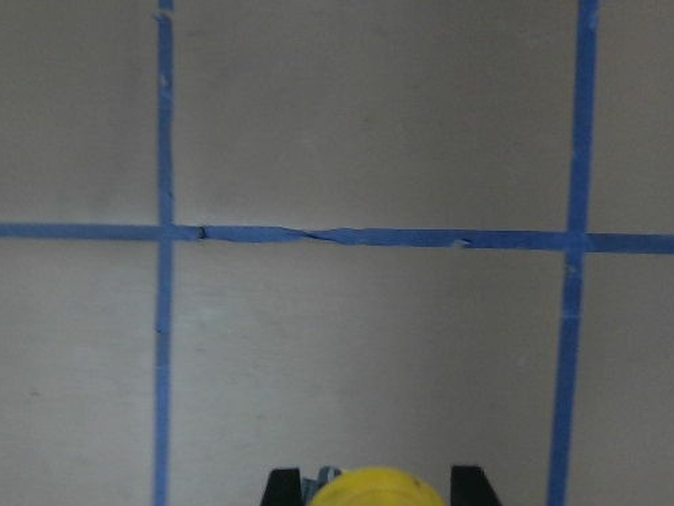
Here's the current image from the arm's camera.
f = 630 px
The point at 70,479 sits 412 mm from the camera.
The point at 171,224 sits 388 mm from the camera.
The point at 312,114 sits 365 mm from the camera.
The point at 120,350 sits 399 mm from the camera.
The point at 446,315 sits 352 mm from the camera.
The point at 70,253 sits 405 mm from the camera.
